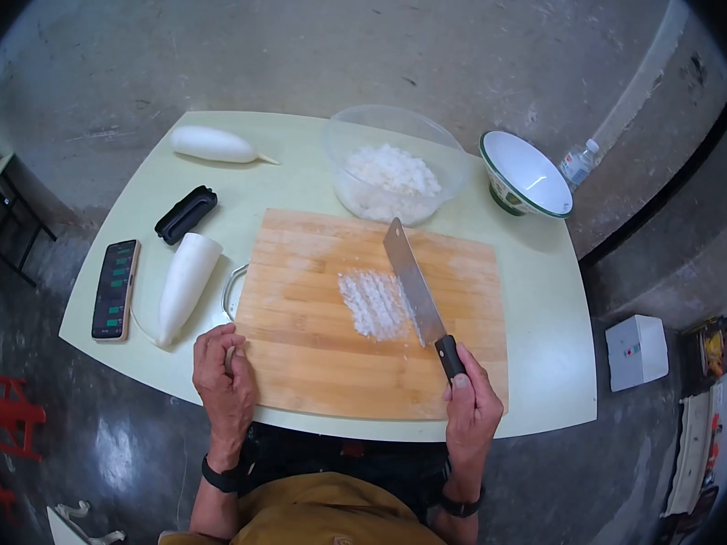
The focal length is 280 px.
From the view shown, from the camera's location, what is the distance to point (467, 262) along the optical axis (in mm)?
416

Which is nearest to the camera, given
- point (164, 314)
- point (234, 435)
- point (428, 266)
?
point (234, 435)

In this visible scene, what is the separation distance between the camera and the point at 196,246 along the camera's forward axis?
30.5 centimetres

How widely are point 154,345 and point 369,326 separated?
0.294 m

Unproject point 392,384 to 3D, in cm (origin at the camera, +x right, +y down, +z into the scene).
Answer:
(3.6, 13.4, 31.6)

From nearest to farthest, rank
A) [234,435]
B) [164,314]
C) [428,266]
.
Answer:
[234,435] < [164,314] < [428,266]

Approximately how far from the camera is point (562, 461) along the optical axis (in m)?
0.866

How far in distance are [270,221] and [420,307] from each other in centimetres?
24.0

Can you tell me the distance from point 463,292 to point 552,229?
34.4 centimetres

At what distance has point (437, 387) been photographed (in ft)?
1.051

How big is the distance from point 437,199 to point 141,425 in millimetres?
1258

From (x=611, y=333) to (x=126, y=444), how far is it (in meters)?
2.706

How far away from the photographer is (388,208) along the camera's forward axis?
416 mm

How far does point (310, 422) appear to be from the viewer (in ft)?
0.961

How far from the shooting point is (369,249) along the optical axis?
1.302 ft

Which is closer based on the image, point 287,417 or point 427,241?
point 287,417

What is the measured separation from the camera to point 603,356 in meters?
1.200

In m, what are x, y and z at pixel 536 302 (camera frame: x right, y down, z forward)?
(0.306, 0.052, 0.424)

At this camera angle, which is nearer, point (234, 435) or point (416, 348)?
point (234, 435)

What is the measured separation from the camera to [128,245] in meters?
0.330

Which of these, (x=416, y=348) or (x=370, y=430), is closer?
(x=370, y=430)

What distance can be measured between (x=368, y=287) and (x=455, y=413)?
190 millimetres

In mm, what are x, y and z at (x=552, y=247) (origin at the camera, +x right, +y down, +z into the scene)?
(408, -55, 500)
